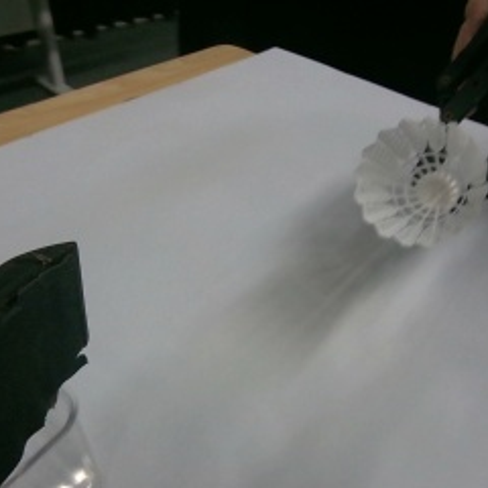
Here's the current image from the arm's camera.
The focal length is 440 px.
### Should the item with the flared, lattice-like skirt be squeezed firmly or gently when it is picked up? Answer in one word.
Gently

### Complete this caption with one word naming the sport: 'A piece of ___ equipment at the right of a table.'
Badminton

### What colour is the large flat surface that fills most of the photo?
It is white.

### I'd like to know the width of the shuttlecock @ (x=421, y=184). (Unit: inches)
I'd estimate 2.8 inches.

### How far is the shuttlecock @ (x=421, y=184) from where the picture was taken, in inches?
Somewhere near 9.6 inches.

